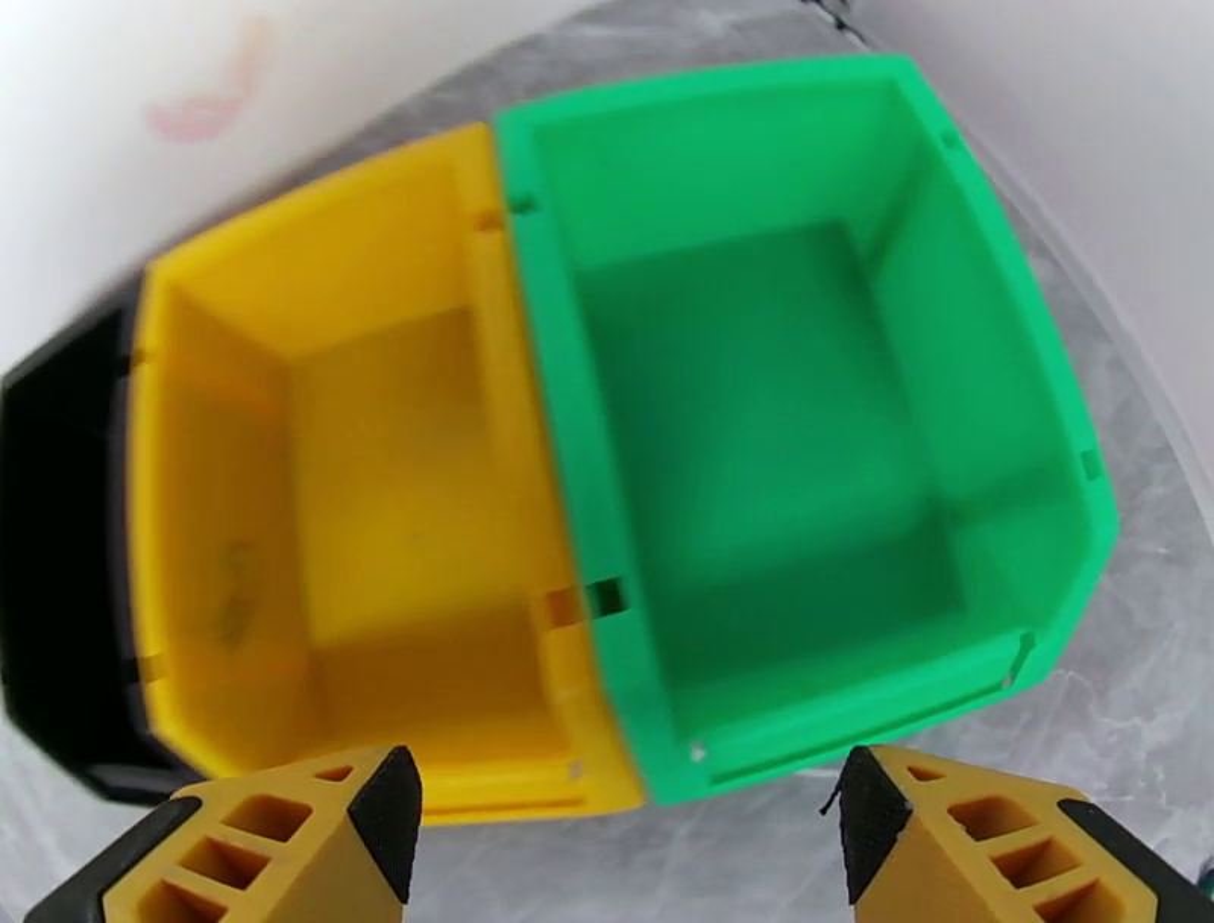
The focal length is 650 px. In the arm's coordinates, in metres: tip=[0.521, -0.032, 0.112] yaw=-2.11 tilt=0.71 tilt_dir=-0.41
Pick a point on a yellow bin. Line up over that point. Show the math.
Yellow bin: at (355, 579)
Spot straight below the gripper: (652, 739)
Error right in the picture ≈ -0.105 m
Error up in the picture ≈ 0.036 m
Picture right, in the arm's axes = (cos(yaw), sin(yaw)) = (cos(-2.11), sin(-2.11)) = (-0.513, -0.858)
Picture up, in the arm's axes = (-sin(yaw), cos(yaw)) = (0.858, -0.513)
Move = error right × picture right + error up × picture up = -0.105 × (-0.513, -0.858) + 0.036 × (0.858, -0.513) = (0.085, 0.072) m
Goal = tip + move = (0.521, -0.032) + (0.085, 0.072) = (0.606, 0.040) m
Distance to move = √(0.085² + 0.072²) = 0.111 m
Lined up before moving (within 0.02 m)? 0.111 ≥ 0.02, so no
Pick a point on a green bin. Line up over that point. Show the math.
Green bin: at (836, 485)
Spot straight below the gripper: (652, 739)
Error right in the picture ≈ 0.055 m
Error up in the picture ≈ 0.066 m
Picture right, in the arm's axes = (cos(yaw), sin(yaw)) = (cos(-2.11), sin(-2.11)) = (-0.513, -0.858)
Picture up, in the arm's axes = (-sin(yaw), cos(yaw)) = (0.858, -0.513)
Move = error right × picture right + error up × picture up = 0.055 × (-0.513, -0.858) + 0.066 × (0.858, -0.513) = (0.028, -0.081) m
Goal = tip + move = (0.521, -0.032) + (0.028, -0.081) = (0.549, -0.113) m
Distance to move = √(0.028² + (-0.081)²) = 0.086 m
Lined up before moving (within 0.02 m)? 0.086 ≥ 0.02, so no
